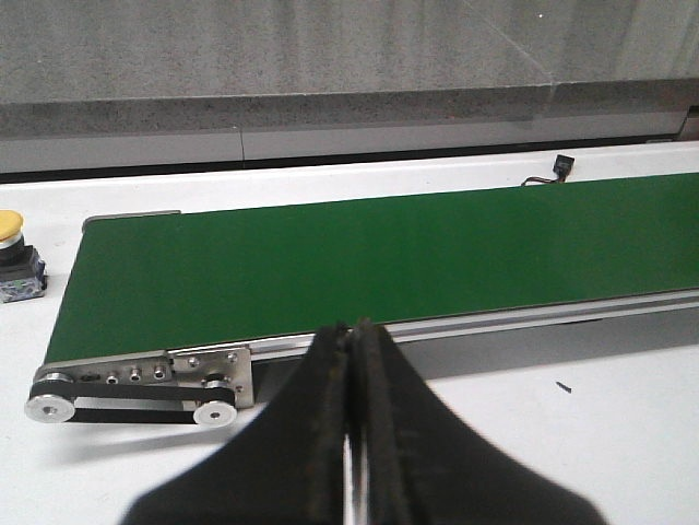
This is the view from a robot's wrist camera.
How far away from the fingertips is the long green conveyor belt located at x=161, y=281?
Answer:
32.0 centimetres.
How far away from the fingertips is the yellow button located at x=11, y=219?
Answer:
43.3 centimetres.
